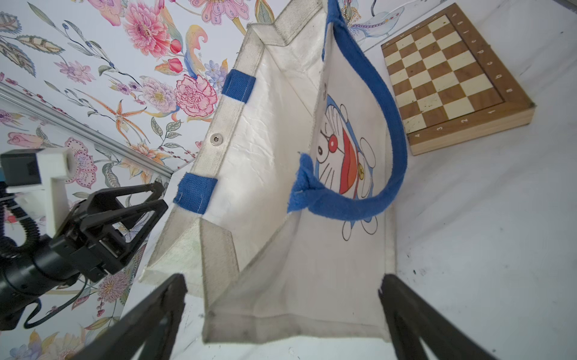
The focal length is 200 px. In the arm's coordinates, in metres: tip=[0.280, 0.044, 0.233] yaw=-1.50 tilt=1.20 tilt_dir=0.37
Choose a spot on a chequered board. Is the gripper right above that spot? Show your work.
Chequered board: pixel (452, 81)
Where the gripper would land: (394, 315)
Gap right in the picture ≈ 0.160 m
Gap up in the picture ≈ 0.254 m
Picture right, in the arm's axes = (cos(yaw), sin(yaw)) = (cos(-1.50), sin(-1.50)) = (0.071, -0.997)
Picture up, in the arm's axes = (-sin(yaw), cos(yaw)) = (0.997, 0.071)
Move = gap right * picture right + gap up * picture up = 0.160 * (0.071, -0.997) + 0.254 * (0.997, 0.071) = (0.265, -0.141) m
Goal = tip + move = (0.280, 0.044) + (0.265, -0.141) = (0.545, -0.097) m
Distance to move = sqrt(0.265^2 + (-0.141)^2) = 0.300 m
Lined up (within 0.02 m)? 0.300 >= 0.02, so no
